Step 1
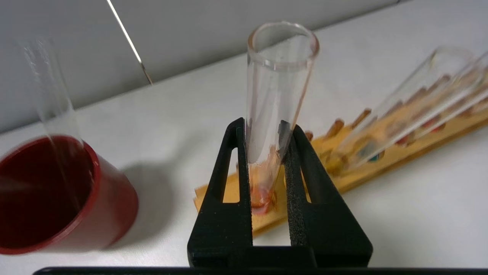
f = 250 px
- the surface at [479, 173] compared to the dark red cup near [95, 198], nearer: the dark red cup near [95, 198]
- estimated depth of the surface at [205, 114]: 0.296 m
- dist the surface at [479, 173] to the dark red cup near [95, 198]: 0.365 m
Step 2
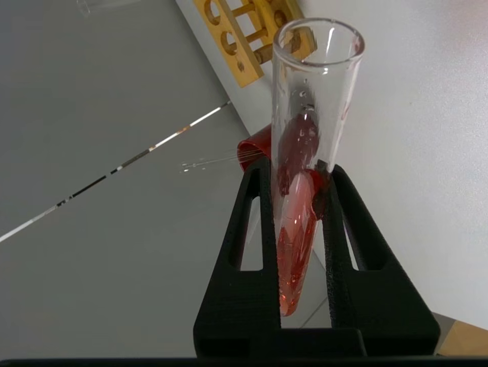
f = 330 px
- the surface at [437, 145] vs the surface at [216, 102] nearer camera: the surface at [437, 145]
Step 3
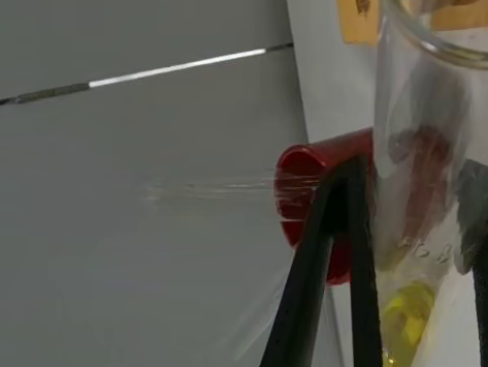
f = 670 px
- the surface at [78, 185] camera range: 0.466 m
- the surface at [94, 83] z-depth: 0.461 m
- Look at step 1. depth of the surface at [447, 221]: 0.238 m
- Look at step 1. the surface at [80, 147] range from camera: 0.183 m
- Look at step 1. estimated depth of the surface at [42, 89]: 0.259 m
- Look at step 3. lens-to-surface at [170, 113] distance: 0.486 m
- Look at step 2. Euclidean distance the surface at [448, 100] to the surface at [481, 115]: 0.028 m
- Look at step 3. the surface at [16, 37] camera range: 0.436 m
